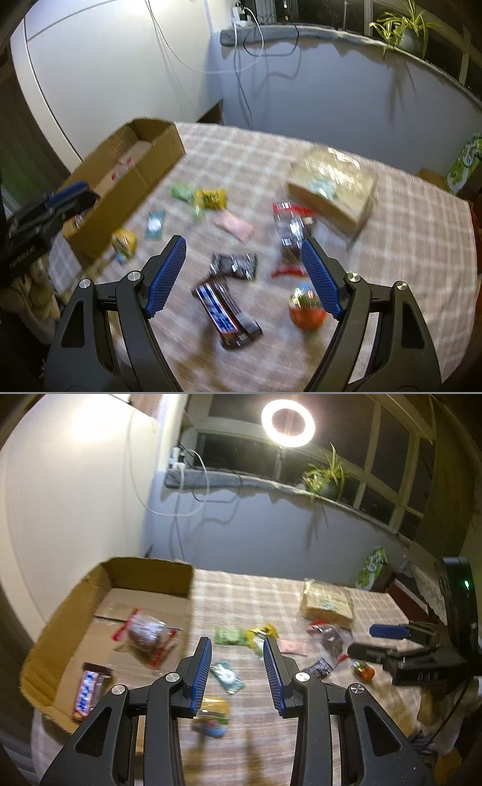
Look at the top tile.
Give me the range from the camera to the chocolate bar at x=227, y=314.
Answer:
143 millimeters
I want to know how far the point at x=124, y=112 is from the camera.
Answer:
375 millimeters
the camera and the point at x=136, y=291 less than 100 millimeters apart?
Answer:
yes
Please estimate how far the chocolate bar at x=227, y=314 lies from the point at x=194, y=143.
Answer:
296 millimeters
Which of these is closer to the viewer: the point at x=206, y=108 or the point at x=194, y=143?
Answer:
the point at x=194, y=143
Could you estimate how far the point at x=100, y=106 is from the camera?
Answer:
302 millimeters
